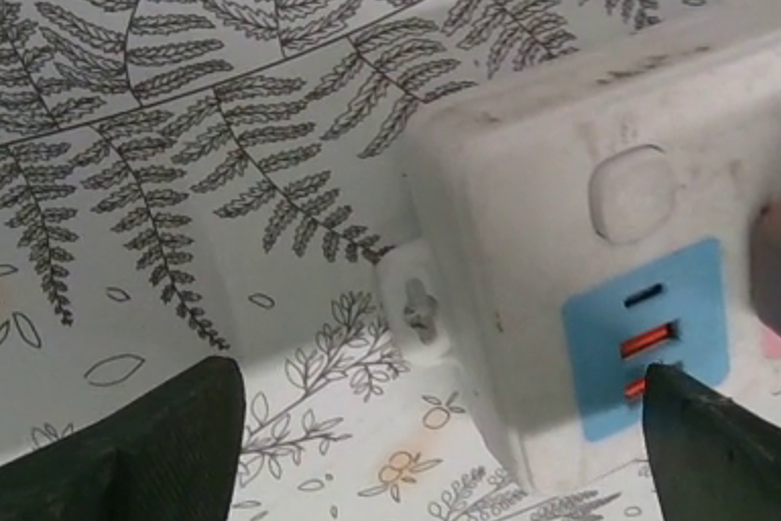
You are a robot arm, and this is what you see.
Still short of the power strip located at 542,194 after the jaws advance 3cm straight ahead? True or false?
Answer:
false
Would the gripper have to move left or right to meet the power strip located at 542,194?
Answer:
right
